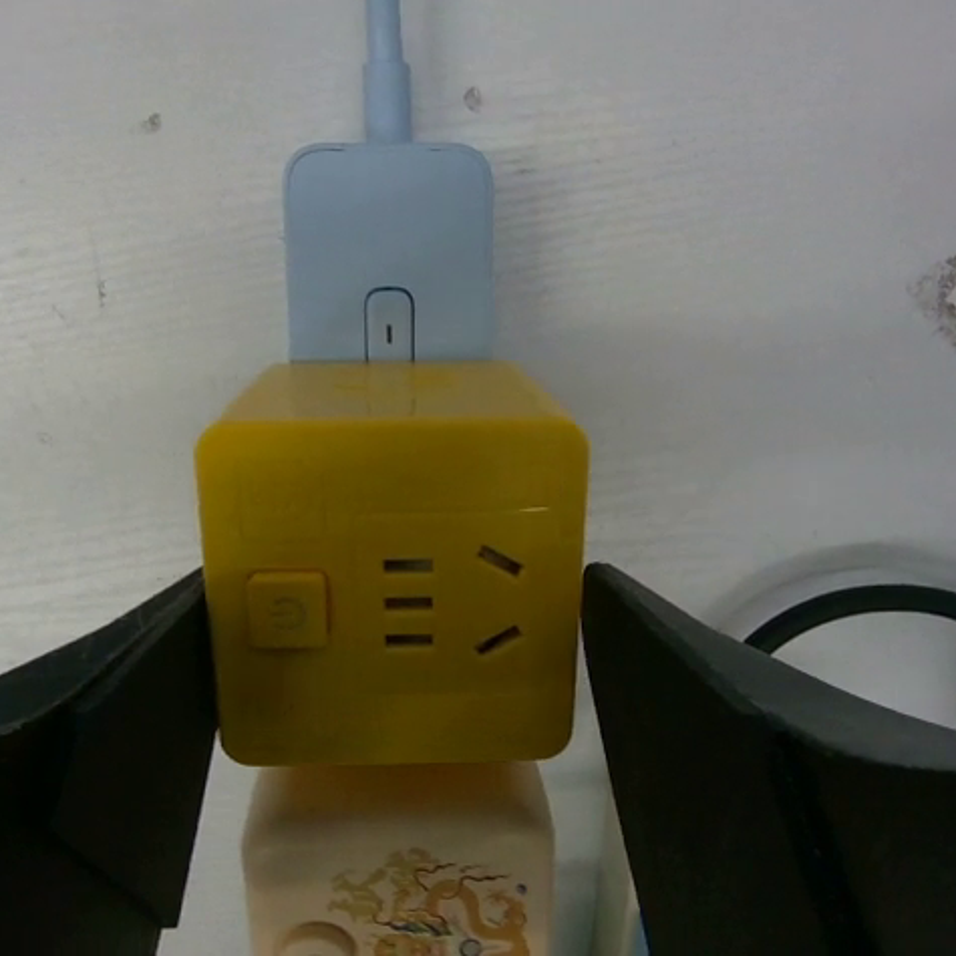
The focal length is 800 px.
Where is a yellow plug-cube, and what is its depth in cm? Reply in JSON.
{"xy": [395, 504], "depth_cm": 11.7}
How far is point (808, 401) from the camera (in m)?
0.200
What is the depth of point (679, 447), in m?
0.204
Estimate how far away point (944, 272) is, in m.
0.191
